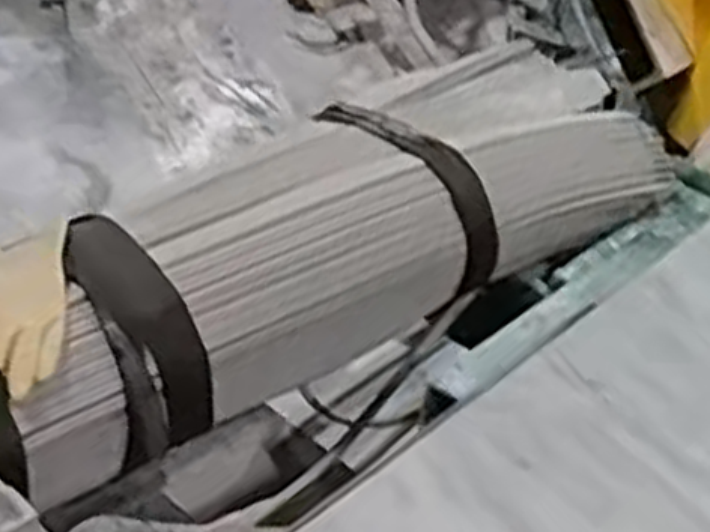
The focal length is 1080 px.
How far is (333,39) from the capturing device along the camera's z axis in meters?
2.849

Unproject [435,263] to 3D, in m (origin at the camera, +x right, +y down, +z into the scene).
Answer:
(0.086, -0.002, 1.147)

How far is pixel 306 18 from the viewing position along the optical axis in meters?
2.851

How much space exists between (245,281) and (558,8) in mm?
1400

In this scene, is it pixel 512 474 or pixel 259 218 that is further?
pixel 259 218

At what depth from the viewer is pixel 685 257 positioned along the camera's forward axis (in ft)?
3.542

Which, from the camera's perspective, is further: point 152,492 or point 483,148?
point 483,148

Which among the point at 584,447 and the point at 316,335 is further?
the point at 316,335

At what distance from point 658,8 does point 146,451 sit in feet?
2.959

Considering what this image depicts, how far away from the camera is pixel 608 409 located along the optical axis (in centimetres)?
88.4

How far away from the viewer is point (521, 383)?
2.929 feet

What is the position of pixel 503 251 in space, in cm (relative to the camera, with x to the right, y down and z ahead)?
(17.0, -1.6, 123.8)

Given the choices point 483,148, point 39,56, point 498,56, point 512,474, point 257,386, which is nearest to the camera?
point 512,474

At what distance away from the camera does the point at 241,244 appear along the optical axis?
109.9 centimetres

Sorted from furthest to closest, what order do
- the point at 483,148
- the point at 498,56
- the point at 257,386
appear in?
1. the point at 498,56
2. the point at 483,148
3. the point at 257,386

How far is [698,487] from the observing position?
0.831 metres

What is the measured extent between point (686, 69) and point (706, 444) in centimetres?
74.6

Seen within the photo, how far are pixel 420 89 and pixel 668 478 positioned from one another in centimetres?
65.9

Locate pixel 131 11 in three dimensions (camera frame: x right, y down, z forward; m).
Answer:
(-0.558, -0.637, 2.709)

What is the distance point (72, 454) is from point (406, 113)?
585mm

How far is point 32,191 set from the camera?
2.170 m

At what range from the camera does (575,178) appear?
1.235m

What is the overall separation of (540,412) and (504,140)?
491mm
